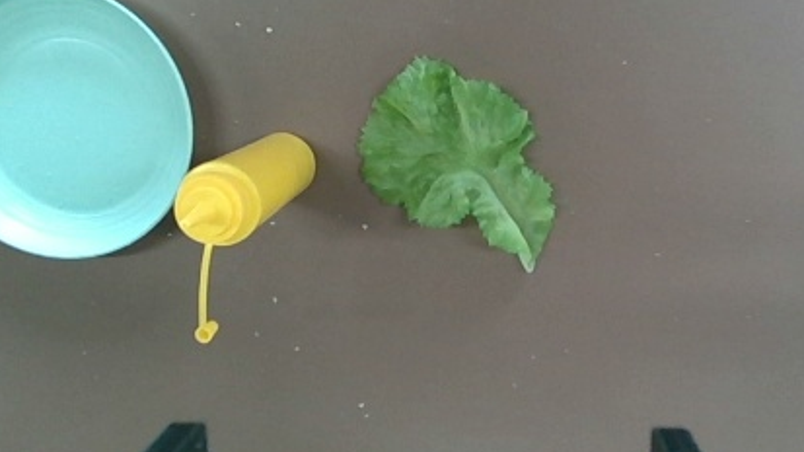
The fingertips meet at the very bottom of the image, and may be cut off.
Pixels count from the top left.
**Quick one: fingertip distance to the green lettuce leaf?**
38.6 centimeters

**The yellow squeeze bottle: does the gripper go up or down in its camera picture to point straight at it?**
up

**State the lateral offset of the yellow squeeze bottle with respect to the gripper tips.**
left: 12.4 centimeters

**Teleop check — nudging the hand 40 centimeters forward, would it still be short of the yellow squeeze bottle?**
nope

